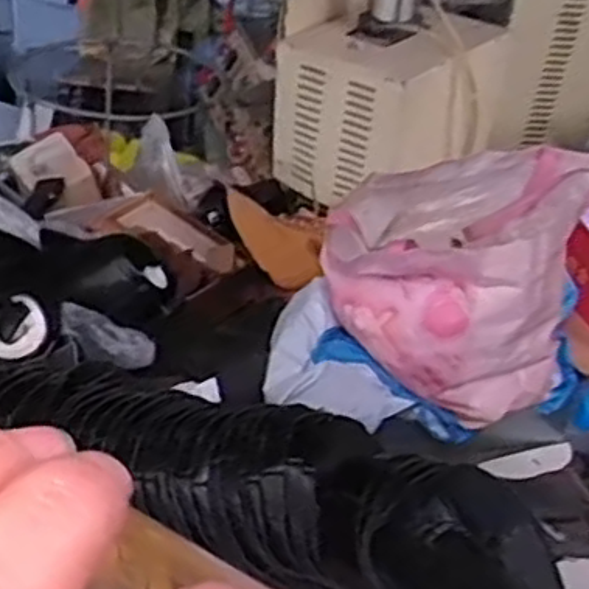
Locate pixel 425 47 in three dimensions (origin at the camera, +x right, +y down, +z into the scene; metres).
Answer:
(0.204, -0.389, 1.462)

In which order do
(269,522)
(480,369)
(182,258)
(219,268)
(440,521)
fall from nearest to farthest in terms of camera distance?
(269,522)
(440,521)
(480,369)
(182,258)
(219,268)

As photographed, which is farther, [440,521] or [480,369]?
[480,369]

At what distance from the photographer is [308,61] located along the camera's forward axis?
1.429 m

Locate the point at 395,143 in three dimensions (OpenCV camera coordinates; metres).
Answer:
(0.157, -0.236, 1.444)

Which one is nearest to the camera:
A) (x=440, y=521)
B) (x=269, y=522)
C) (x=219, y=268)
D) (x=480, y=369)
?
(x=269, y=522)

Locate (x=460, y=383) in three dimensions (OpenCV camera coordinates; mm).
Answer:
(203, 109, 1116)

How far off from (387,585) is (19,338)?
533 millimetres

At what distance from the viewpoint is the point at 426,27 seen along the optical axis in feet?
4.856

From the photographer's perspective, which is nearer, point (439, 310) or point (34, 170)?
point (439, 310)

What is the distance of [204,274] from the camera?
1380mm

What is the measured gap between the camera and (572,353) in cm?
129.8

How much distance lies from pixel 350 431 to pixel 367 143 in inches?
23.39

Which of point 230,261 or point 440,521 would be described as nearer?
point 440,521

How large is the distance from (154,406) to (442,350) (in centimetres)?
35.9

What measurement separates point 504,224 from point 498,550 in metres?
0.407

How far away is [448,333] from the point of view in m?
1.084

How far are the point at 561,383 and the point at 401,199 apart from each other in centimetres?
34.0

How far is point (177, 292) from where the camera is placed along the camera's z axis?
1318 millimetres

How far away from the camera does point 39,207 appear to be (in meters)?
1.406

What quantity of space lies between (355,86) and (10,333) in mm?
658

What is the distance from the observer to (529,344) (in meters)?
1.127

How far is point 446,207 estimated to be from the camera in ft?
3.910
